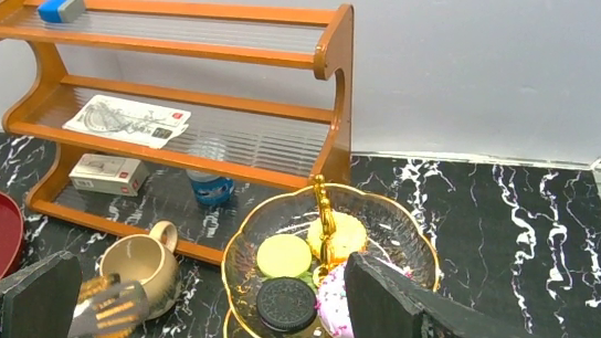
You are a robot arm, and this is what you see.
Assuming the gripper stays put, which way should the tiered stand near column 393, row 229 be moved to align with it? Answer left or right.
Left.
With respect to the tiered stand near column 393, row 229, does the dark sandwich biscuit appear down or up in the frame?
Down.
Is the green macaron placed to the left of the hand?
Nope.
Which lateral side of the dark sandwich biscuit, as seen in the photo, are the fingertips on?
Left.
